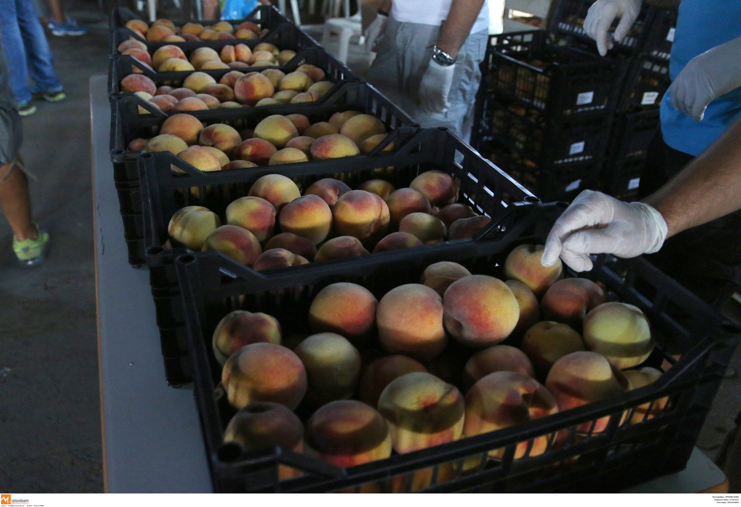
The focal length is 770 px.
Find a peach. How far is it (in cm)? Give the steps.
Position in the image: (507, 408)
Edge pixels: (465, 399), (556, 412)
Size in the image = √((556 - 465)² + (412 - 399)²) = 92 px
True size ≈ 8.3 cm
Distance from the camera = focal length × true size / size in the image = 770 × 8.3 / 92 = 69.5 cm
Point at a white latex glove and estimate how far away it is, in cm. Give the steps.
Position in the image: (604, 230)
Edge pixels: (546, 240), (665, 221)
Size in the image = √((665 - 546)² + (240 - 221)²) = 121 px
True size ≈ 13.0 cm
Distance from the camera = focal length × true size / size in the image = 770 × 13.0 / 121 = 82.7 cm
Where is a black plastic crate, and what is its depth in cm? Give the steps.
Position in the image: (349, 170)
Edge pixels: (144, 235), (491, 164)
Size in the image = √((491 - 144)² + (235 - 164)²) = 354 px
True size ≈ 46.4 cm
Distance from the camera = focal length × true size / size in the image = 770 × 46.4 / 354 = 100.9 cm
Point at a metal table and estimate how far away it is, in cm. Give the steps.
Position in the image: (139, 368)
Edge pixels: (98, 324), (721, 484)
Size in the image = √((721 - 98)² + (484 - 324)²) = 643 px
True size ≈ 68.4 cm
Distance from the camera = focal length × true size / size in the image = 770 × 68.4 / 643 = 81.9 cm
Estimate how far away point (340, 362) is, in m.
0.752
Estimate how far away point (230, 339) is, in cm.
75.9
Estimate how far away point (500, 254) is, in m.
0.898
